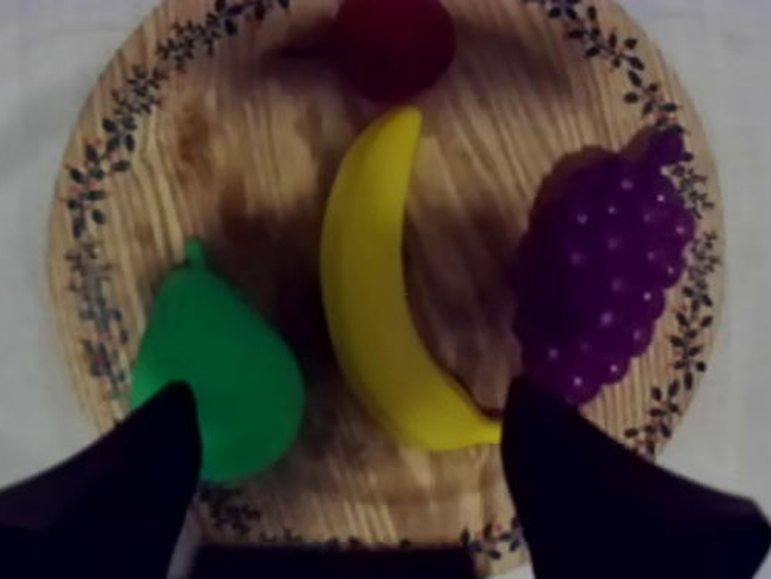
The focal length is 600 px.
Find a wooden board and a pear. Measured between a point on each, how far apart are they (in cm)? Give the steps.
Wooden board: pixel (134, 168), depth ≈ 22.5 cm
Pear: pixel (213, 370), depth ≈ 19.5 cm
Difference in the image plane ≈ 8.7 cm
Depth difference = 22.5 - 19.5 = 3.0 cm
Straight-line distance = √(difference in the image plane² + depth difference²) = √(8.7² + 3.0²) = 9.2 cm
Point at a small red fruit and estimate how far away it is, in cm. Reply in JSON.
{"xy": [393, 42], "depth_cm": 20.3}
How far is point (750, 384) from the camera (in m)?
0.28
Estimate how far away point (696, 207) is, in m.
0.25
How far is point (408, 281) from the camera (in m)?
0.25
